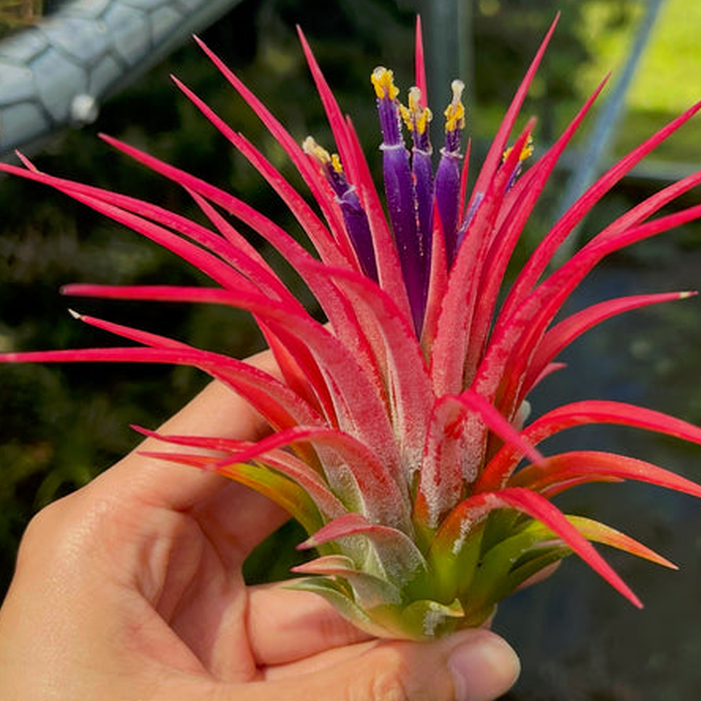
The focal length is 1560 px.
> the depth at the plant rosette at <404, 349>? Answer in a sentence.
The depth at the plant rosette at <404, 349> is 27.6 centimeters.
